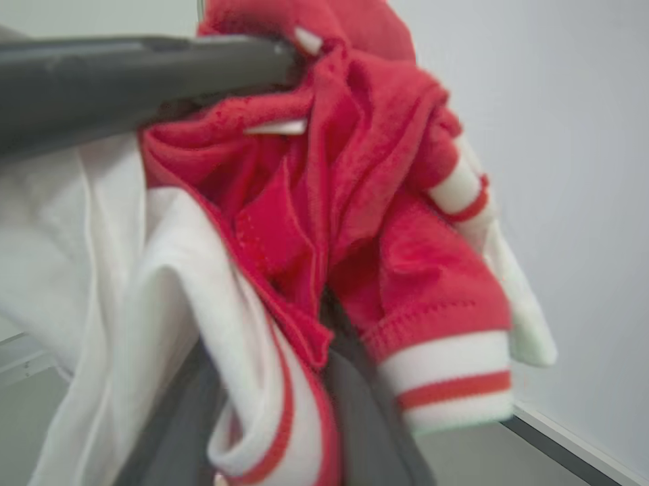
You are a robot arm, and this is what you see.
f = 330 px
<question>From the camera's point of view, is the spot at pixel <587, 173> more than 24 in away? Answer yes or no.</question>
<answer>no</answer>
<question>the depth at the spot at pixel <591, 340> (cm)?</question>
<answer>around 49.3 cm</answer>
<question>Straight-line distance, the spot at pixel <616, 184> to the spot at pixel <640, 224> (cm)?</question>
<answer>around 5.4 cm</answer>
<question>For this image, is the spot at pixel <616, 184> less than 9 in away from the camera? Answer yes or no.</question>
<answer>no</answer>
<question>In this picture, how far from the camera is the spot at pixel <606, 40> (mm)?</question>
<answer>around 387 mm</answer>
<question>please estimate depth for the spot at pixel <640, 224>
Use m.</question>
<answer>around 0.416 m</answer>
